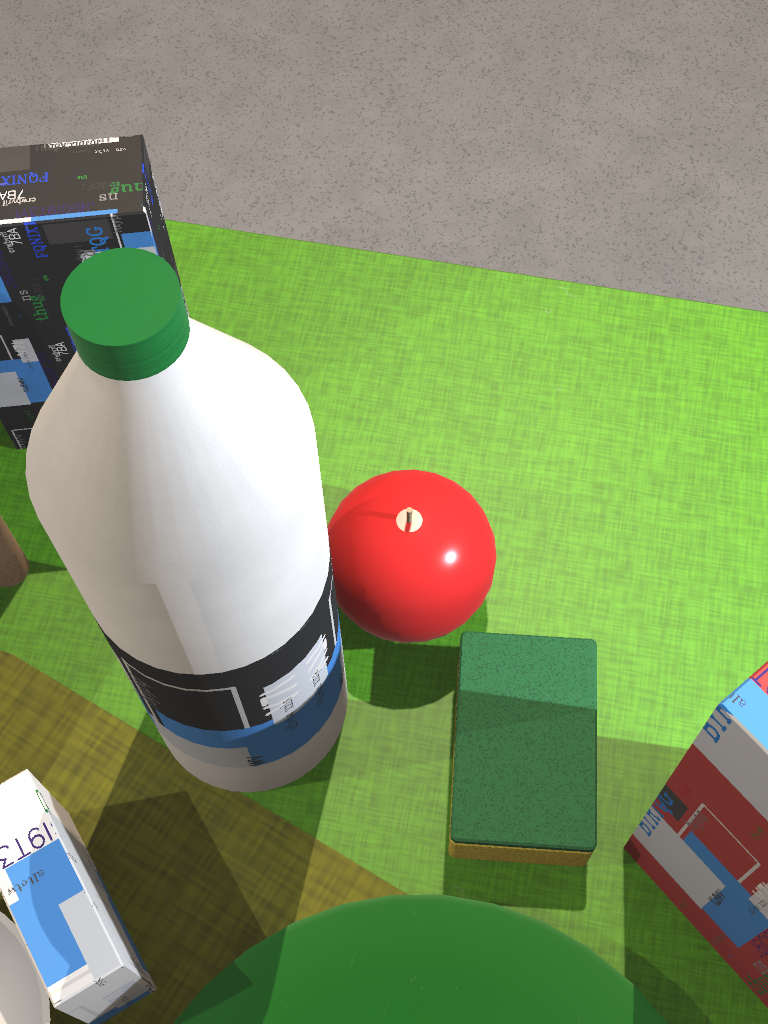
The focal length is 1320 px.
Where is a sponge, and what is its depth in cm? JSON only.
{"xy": [525, 750], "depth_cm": 55.7}
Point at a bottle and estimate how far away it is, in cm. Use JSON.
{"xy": [193, 525], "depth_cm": 36.9}
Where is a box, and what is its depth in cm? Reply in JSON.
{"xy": [64, 907], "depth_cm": 49.4}
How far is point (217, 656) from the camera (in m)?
0.435
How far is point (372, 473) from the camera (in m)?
0.659
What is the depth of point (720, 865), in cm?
48.4
